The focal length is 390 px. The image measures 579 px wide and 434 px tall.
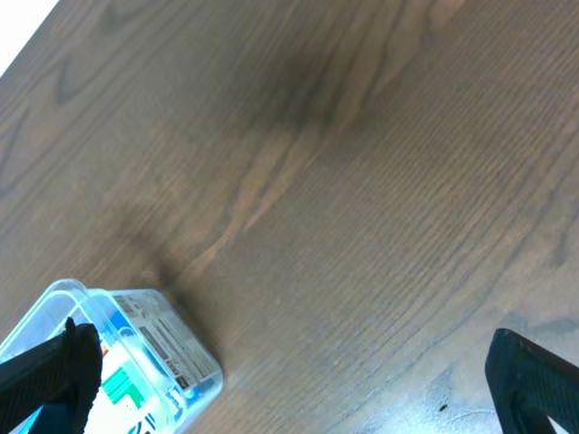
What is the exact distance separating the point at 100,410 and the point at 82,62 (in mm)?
342

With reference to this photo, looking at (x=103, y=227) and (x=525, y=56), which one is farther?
(x=103, y=227)

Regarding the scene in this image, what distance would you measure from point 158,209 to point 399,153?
8.67 inches

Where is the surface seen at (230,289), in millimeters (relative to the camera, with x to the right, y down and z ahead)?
(-49, 62, 333)

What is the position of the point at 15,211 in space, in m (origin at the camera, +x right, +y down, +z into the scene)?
(-0.298, -0.006, 0.424)

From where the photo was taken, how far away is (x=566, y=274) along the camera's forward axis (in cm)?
25.5

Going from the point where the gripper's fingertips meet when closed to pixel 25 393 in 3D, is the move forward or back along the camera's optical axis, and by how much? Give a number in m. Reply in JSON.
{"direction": "back", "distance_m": 0.024}

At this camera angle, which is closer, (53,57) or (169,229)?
(169,229)

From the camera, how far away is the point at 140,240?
0.368 m

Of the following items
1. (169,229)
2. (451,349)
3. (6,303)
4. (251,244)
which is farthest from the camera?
(6,303)

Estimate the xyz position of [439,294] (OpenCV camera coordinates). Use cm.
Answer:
(10.8, 5.6, 27.9)

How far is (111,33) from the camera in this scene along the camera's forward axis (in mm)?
405

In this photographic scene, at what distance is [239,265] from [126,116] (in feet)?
0.633

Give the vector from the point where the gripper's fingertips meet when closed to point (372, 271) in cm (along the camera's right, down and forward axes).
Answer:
(6.2, 0.7, 20.1)

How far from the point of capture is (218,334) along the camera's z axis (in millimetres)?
333

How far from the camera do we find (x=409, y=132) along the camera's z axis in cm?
29.7

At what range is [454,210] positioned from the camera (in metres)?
0.281

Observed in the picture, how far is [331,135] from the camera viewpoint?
1.038 feet

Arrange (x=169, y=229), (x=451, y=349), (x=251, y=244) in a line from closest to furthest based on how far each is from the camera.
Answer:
(x=451, y=349)
(x=251, y=244)
(x=169, y=229)

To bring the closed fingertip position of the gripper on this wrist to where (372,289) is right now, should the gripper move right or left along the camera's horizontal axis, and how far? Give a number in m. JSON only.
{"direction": "right", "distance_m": 0.062}

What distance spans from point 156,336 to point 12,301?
22.6 centimetres

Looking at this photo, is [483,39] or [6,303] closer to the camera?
[483,39]

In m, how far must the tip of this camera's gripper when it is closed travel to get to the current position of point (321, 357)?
0.221

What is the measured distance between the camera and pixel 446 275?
278 millimetres

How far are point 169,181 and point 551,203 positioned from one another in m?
0.307

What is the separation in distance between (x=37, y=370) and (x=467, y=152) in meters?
0.283

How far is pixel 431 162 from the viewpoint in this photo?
0.290 metres
